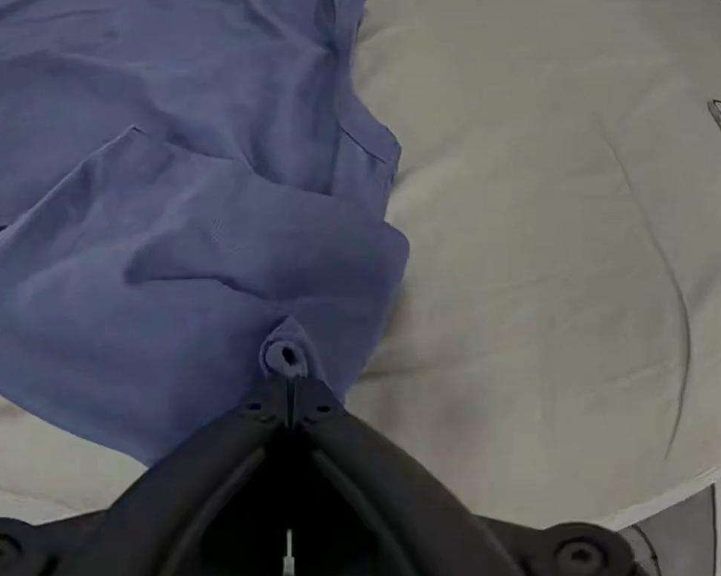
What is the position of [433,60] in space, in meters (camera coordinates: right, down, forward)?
(0.056, -0.158, 0.270)

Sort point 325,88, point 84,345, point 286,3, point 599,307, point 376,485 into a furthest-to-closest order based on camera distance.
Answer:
point 286,3 → point 325,88 → point 599,307 → point 84,345 → point 376,485

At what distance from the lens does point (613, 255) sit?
0.211m

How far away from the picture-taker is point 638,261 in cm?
21.1

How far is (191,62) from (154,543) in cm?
27.1

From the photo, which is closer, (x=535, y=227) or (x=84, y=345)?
(x=84, y=345)

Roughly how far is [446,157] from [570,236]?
8.1 centimetres

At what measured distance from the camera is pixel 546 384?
17.8 centimetres

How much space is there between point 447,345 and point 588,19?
37.4 centimetres

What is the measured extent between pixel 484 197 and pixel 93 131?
0.745 ft

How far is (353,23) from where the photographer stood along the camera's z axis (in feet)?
0.853

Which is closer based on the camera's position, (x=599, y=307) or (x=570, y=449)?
(x=570, y=449)

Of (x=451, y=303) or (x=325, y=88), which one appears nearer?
(x=451, y=303)

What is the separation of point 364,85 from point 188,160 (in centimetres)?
12.9

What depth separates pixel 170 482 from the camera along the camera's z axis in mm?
68

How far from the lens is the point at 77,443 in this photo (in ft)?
0.498

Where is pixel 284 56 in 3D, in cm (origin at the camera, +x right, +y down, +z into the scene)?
(-4.6, -14.8, 24.2)

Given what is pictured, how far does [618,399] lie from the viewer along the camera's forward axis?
0.583 feet

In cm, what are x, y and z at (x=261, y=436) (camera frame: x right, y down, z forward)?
(-2.0, 3.2, 8.6)

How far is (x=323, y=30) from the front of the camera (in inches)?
10.17

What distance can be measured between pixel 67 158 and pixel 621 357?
313 millimetres

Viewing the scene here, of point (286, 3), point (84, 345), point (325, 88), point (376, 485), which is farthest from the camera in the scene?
point (286, 3)

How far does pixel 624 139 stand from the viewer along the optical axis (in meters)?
0.254
